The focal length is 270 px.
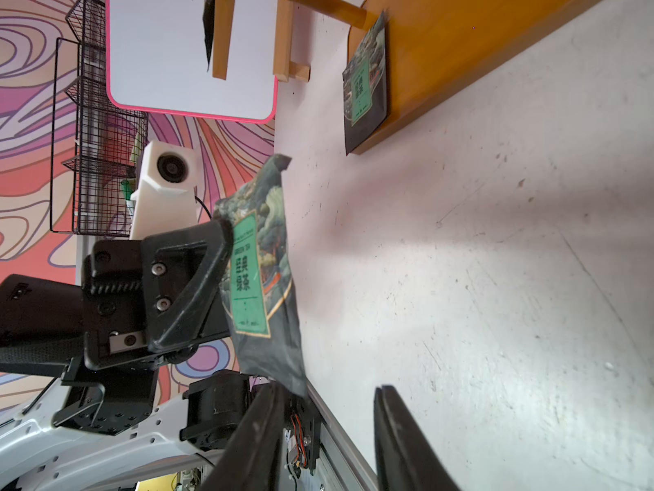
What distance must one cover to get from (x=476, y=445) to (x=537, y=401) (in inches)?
1.85

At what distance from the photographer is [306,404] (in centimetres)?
37.0

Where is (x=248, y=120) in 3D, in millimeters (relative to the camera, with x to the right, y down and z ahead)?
(-127, -188, 448)

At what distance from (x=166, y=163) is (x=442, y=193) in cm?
20.1

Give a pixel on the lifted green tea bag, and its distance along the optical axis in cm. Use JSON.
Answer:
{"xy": [259, 271], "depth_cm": 12.0}

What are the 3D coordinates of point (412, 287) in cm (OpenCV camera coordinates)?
(6.4, 3.0, 20.4)

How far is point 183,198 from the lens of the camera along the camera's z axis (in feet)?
0.711

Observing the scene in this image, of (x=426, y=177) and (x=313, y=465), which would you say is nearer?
(x=426, y=177)

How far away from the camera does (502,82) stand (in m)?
0.147

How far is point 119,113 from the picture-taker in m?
0.575

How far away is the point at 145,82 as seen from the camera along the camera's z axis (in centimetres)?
44.4

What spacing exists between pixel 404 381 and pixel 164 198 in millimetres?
222

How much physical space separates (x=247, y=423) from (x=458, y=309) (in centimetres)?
13.7

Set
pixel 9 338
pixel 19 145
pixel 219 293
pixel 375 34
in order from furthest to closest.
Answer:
pixel 19 145 → pixel 375 34 → pixel 9 338 → pixel 219 293

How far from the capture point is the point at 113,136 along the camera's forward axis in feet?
1.908

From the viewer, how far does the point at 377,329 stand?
24.4cm

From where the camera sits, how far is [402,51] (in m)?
0.214

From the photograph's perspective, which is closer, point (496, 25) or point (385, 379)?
point (496, 25)
